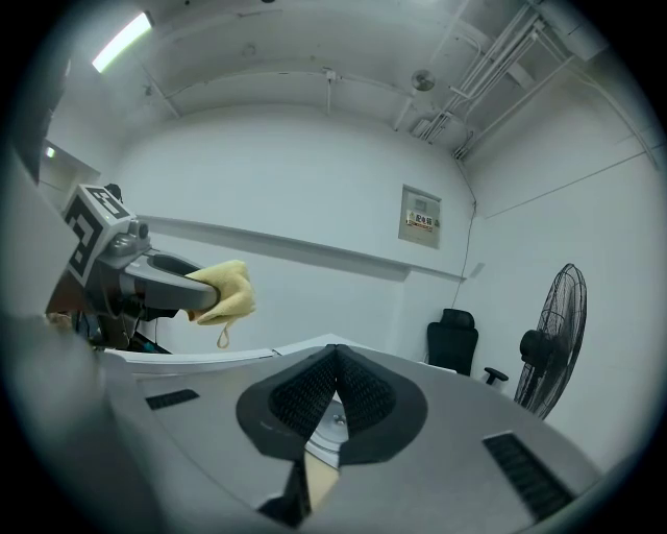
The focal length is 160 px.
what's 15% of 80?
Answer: 15% of 80 is 12.
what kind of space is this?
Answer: Indoor room with plain white walls
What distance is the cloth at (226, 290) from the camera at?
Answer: approximately 0.15m
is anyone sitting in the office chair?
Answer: No, it's empty
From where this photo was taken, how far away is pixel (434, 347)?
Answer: approximately 1.19m
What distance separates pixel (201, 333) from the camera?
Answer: approximately 1.13m
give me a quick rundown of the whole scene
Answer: Fisheye wrist view with dark gripper fingers in the foreground and another gripper-like device with a black-and-white marker on the left, holding a yellow cloth. Behind them is a white room with a black office chair, a large black fan and an electrical panel on the wall. Pipes and a lit tube light are visible on the ceiling.
